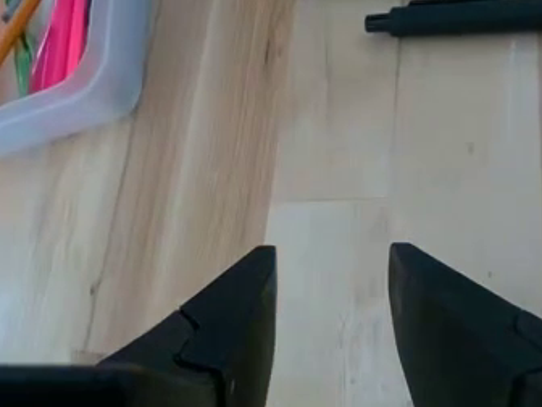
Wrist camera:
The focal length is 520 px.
Report the point-to-point distance between pixel 421,121 and pixel 416,83. (in cm) Answer: 1.5
Depth to pixel 213,257, please. (in cm) Answer: 19.2
If I drew a straight line from pixel 470,328 to pixel 412,75, how long would it be, in cm? Answer: 12.1
